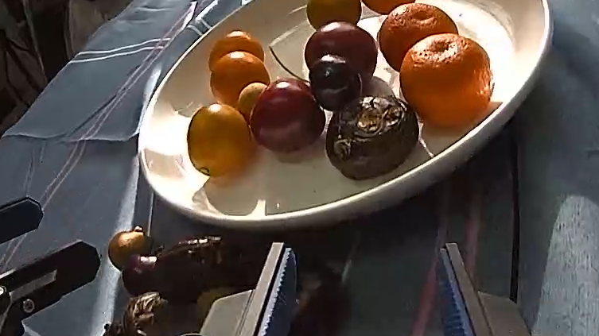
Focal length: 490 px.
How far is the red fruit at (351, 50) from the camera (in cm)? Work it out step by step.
Actual span ≈ 4.0 cm
Edge pixels: (308, 40), (376, 57)
Span in pixels = √((376 - 308)² + (57 - 40)²) = 70 px
Distance = focal length · actual span / span in pixels = 490 · 4.0 / 70 = 28.0 cm
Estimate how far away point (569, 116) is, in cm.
22.4
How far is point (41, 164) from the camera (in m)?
0.381
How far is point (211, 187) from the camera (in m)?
0.261
